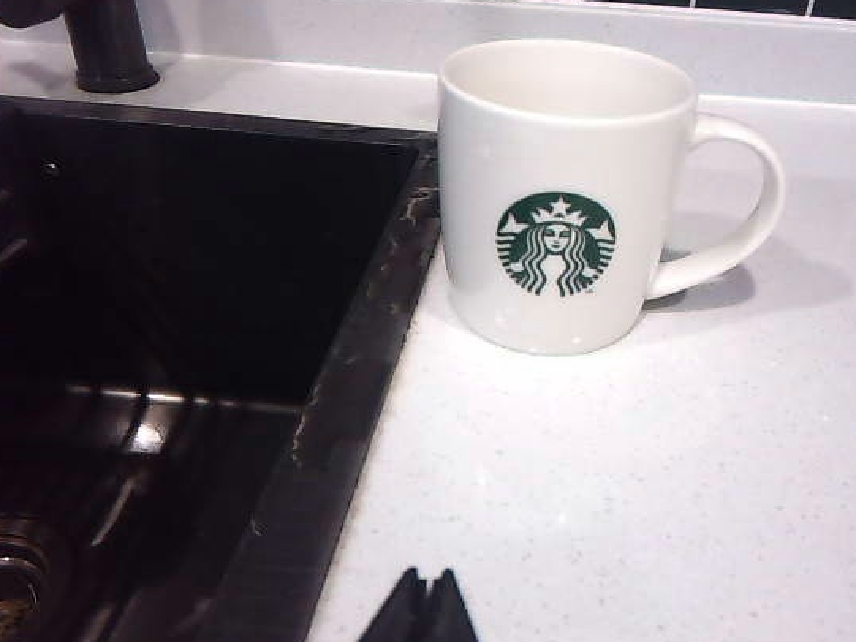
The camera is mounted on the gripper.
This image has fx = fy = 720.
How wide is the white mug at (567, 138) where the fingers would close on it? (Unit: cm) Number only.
12.0
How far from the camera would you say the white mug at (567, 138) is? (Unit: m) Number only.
0.211
